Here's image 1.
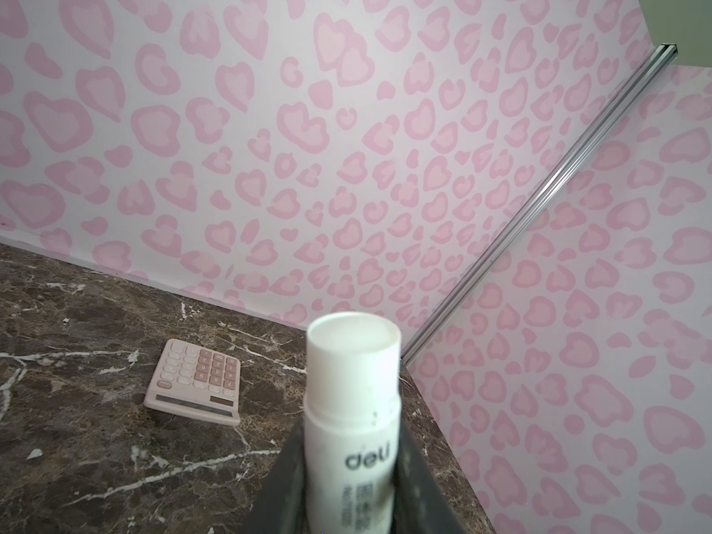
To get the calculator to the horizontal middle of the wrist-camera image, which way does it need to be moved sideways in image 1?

right

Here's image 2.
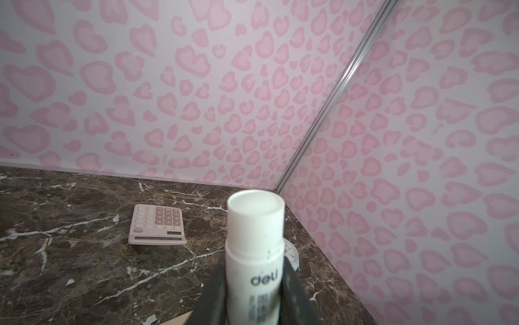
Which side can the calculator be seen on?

left

